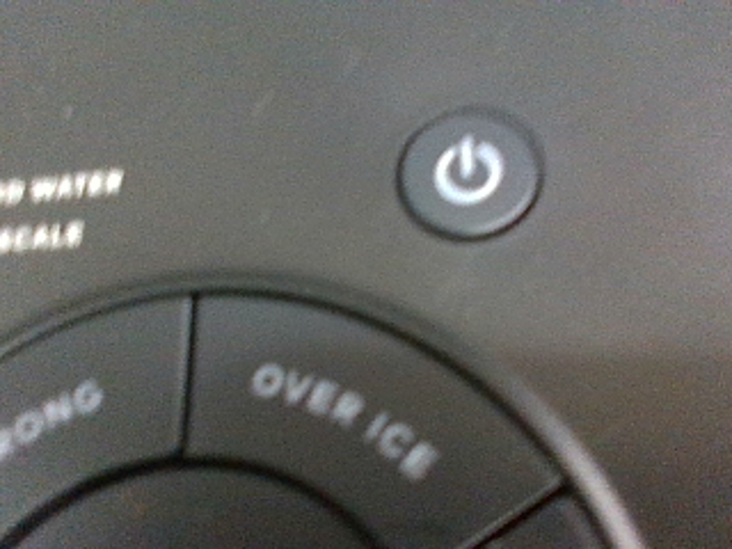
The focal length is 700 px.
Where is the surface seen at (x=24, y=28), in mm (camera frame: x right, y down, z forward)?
(-36, -25, 71)

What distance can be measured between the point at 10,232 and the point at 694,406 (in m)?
0.059

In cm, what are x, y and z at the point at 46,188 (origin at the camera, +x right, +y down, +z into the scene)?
(-3.0, -0.8, 6.5)

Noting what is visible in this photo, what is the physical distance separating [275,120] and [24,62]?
0.027 meters

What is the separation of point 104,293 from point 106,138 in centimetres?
1.5

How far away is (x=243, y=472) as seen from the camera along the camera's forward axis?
5.3cm

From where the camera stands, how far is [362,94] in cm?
6.4

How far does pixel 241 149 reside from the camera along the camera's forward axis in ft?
0.208

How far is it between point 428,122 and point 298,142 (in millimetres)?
12

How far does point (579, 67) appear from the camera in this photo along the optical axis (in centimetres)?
6.2

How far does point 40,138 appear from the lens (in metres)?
0.066

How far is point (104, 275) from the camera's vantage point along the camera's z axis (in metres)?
0.061

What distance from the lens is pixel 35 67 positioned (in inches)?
2.73

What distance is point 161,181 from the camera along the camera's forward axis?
6.3 cm

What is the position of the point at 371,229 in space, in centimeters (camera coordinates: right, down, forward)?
(0.0, -0.4, 5.9)

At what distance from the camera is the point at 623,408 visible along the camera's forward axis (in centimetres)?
5.2

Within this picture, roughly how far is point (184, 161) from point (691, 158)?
0.144 feet
